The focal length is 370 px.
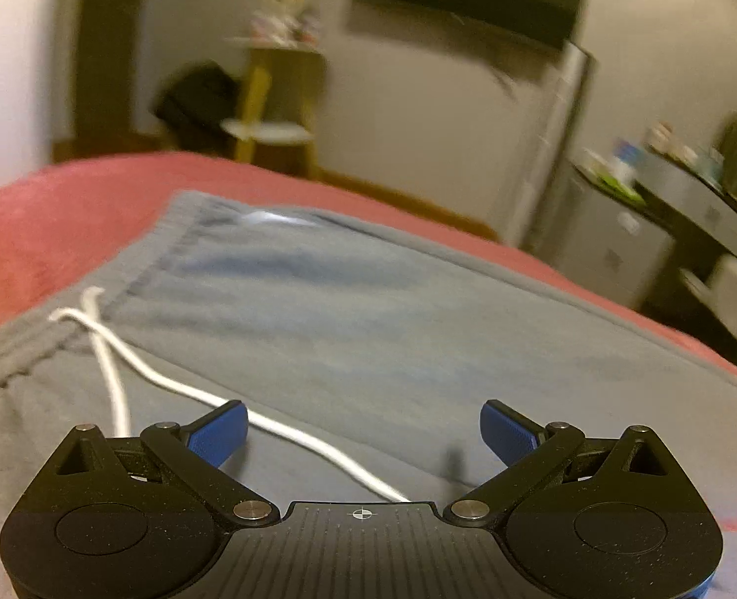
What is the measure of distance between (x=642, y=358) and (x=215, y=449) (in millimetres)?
370

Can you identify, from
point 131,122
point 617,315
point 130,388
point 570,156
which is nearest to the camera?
point 130,388

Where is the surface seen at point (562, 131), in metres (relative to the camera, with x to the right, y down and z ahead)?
(0.745, -0.651, 1.182)

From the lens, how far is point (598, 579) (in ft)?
0.123

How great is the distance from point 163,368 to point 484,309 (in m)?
0.234

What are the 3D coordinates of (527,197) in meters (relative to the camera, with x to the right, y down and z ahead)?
(0.662, -0.429, 1.406)

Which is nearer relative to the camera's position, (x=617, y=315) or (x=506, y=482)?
(x=506, y=482)

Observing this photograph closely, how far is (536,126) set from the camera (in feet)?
4.704

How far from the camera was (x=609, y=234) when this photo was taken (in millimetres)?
1155

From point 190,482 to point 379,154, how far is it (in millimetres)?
1826

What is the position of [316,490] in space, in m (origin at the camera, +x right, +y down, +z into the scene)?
(-0.023, 0.084, 0.147)

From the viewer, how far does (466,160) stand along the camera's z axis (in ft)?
5.327

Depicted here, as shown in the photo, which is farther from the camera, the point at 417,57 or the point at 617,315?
the point at 417,57

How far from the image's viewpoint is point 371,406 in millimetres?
192

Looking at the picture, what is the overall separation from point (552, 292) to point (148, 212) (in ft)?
1.306

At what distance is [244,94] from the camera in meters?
1.496

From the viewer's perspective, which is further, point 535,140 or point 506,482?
point 535,140

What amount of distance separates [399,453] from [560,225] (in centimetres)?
141.2

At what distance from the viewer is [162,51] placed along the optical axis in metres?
1.636

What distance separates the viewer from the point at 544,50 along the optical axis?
1192 millimetres

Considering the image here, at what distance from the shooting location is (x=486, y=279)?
1.070ft

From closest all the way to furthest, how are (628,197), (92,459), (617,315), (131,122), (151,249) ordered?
(92,459) → (151,249) → (617,315) → (628,197) → (131,122)

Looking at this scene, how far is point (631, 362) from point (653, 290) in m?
1.343
